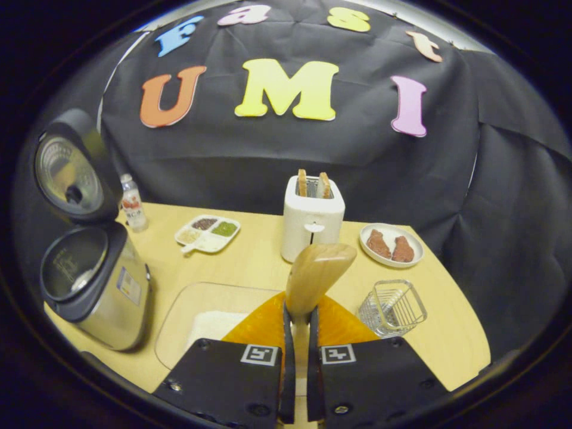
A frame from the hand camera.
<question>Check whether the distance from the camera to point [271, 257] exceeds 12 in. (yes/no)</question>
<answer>yes</answer>
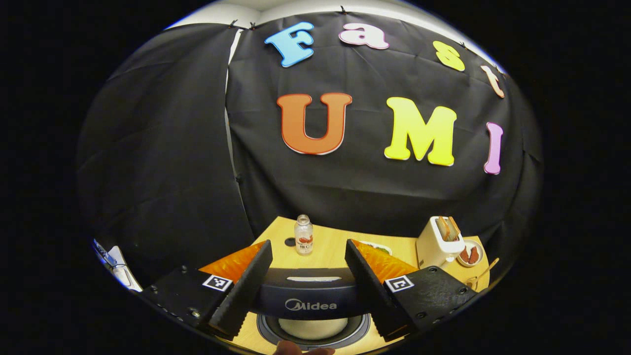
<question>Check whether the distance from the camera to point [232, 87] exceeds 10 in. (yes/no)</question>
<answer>yes</answer>
